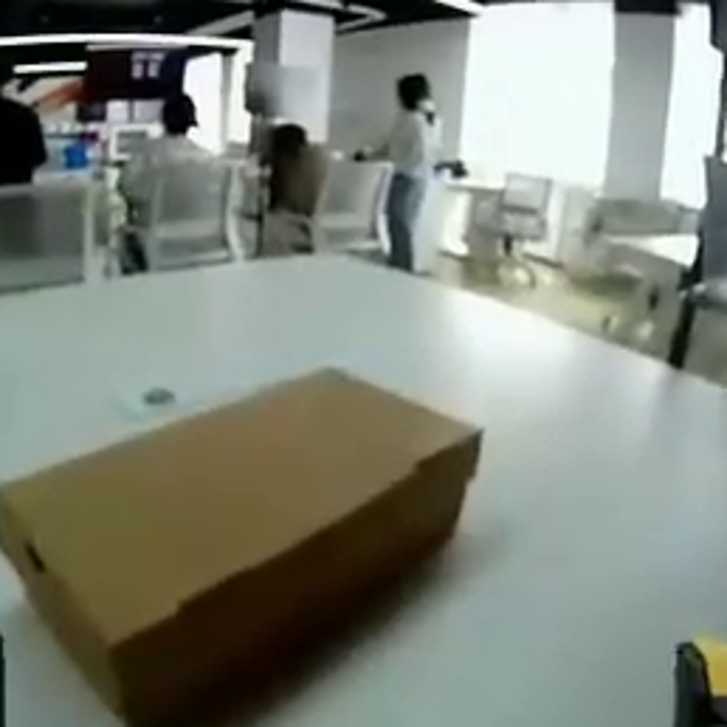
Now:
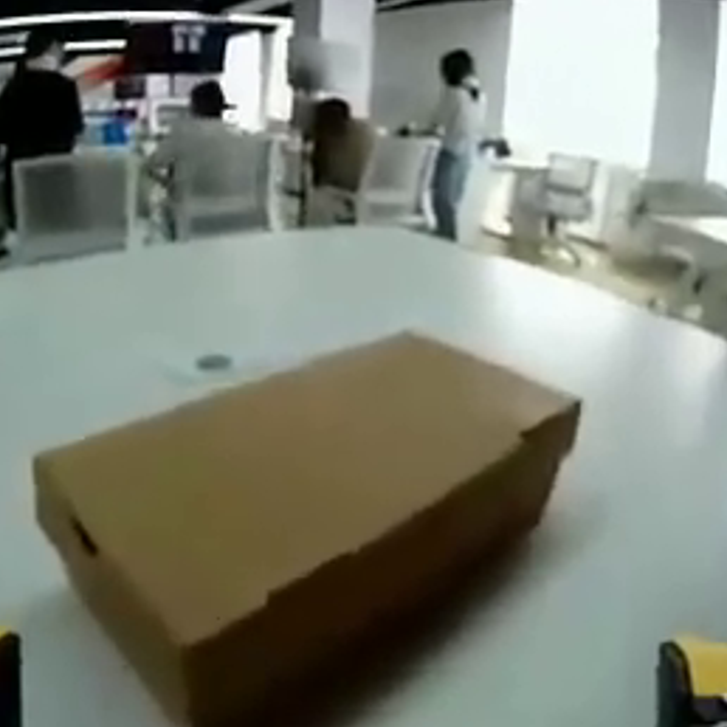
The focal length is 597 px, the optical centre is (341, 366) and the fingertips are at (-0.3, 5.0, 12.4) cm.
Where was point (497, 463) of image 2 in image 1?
[387, 492]
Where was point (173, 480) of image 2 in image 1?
[110, 508]
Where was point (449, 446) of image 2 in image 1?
[347, 475]
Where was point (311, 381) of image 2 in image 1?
[240, 416]
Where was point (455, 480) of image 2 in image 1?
[347, 506]
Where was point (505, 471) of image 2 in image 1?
[396, 499]
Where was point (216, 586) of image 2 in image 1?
[140, 595]
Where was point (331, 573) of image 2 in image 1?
[235, 586]
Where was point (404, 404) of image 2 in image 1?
[315, 437]
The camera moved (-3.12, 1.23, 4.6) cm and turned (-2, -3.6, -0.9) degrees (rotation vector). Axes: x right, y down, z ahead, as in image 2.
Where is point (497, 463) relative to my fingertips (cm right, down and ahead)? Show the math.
Same point in image 1: (387, 492)
Lens distortion: small
Corrected for the turn = (387, 492) rotated by (2, 3.6, 0.9) degrees = (423, 472)
Shift in x = 423 - 497 = -74 px
Pixels from centre = 423 - 341 = 82 px
Depth = (focal length * move right - pixels from centre * move ahead) / shift = (597 * (-3.12) - 82 * 4.6) / (-74) = (-1862.64 - 377.2) / (-74) = -2239.84 / (-74) = 30.3 cm
Right of the camera ~ 8.2 cm
Down from the camera ~ 5.1 cm
Offset = (right, down, depth) - fingertips = (8.2, 5.1, 30.3) - (-0.3, 5.0, 12.4) = (8.5, 0.1, 17.9) cm
Is that point where the fingertips would close? no
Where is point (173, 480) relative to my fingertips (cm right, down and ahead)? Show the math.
Same point in image 1: (110, 508)
Lens distortion: too large to triangulate
Estimated depth ~ 27.5 cm
Right of the camera ~ -8.1 cm
Down from the camera ~ 5.5 cm
Offset = (right, down, depth) - fingertips = (-8.1, 5.5, 27.5) - (-0.3, 5.0, 12.4) = (-7.8, 0.5, 15.1) cm
Is that point where the fingertips would close? no
